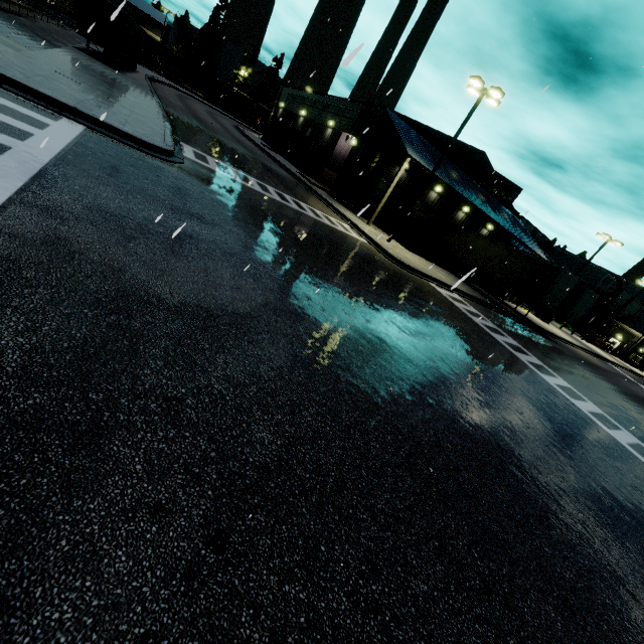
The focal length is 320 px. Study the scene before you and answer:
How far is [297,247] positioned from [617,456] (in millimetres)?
11241

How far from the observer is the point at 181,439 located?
115 inches

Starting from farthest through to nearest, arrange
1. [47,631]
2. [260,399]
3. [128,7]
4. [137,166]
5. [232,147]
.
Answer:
[128,7], [232,147], [137,166], [260,399], [47,631]

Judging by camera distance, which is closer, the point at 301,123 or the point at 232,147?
the point at 232,147

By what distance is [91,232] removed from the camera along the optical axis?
194 inches

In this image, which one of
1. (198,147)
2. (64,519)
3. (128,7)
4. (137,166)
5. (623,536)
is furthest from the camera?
(128,7)

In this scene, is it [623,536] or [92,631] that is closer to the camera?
[92,631]

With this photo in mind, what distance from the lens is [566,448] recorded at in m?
7.70

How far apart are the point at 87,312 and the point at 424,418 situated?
504 centimetres

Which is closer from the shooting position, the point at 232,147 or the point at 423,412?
the point at 423,412

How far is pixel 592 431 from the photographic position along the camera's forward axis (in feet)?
33.1

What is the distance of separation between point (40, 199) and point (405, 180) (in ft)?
99.0

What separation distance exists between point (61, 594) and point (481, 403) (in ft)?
24.7

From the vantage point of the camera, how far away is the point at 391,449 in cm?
433

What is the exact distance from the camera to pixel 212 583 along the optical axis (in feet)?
7.16

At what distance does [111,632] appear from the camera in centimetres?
178

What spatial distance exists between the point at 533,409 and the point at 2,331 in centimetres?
1088

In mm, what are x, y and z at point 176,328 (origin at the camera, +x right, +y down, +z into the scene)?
(-1864, 84, 4129)

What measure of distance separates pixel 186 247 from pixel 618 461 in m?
12.4

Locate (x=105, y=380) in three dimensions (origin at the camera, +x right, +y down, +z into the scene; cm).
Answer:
(-203, 55, 301)

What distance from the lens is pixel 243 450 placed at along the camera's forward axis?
3152 millimetres

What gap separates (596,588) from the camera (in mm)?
4121

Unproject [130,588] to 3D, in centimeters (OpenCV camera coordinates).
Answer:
(-117, 162, 196)
